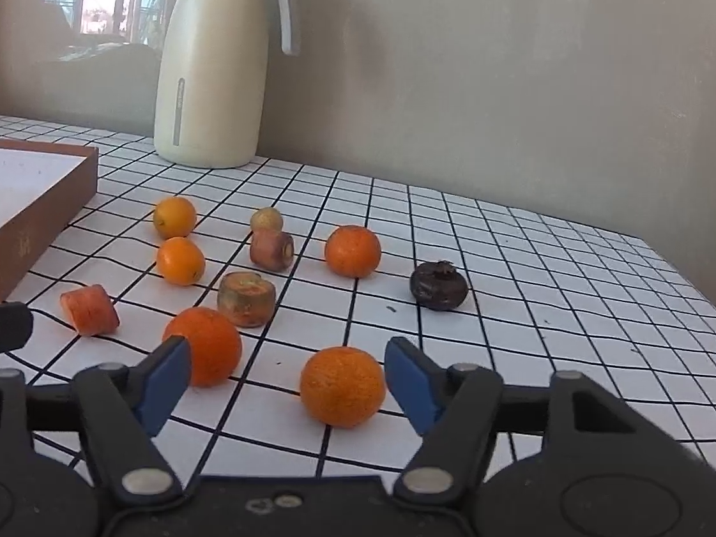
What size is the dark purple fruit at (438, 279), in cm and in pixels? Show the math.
Real size: about 3.5 cm
Endpoints: (437, 261), (440, 310)
Apparent size = sqrt((440 - 437)^2 + (310 - 261)^2) = 49 px
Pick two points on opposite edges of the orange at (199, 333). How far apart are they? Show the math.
Real size: about 3.9 cm
Endpoints: (184, 309), (227, 378)
Apparent size = sqrt((227 - 184)^2 + (378 - 309)^2) = 81 px
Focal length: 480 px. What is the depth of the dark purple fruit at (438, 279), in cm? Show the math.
Depth = focal length * real size / apparent size = 480 * 3.5 / 49 = 34.3 cm
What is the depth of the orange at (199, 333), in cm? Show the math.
Depth = focal length * real size / apparent size = 480 * 3.9 / 81 = 23.1 cm
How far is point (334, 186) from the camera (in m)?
0.57
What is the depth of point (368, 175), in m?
0.67
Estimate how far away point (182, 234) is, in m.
0.38
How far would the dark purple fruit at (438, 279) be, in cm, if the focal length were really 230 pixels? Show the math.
Depth = focal length * real size / apparent size = 230 * 3.5 / 49 = 16.4 cm
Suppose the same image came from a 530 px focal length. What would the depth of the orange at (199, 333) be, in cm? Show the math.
Depth = focal length * real size / apparent size = 530 * 3.9 / 81 = 25.5 cm
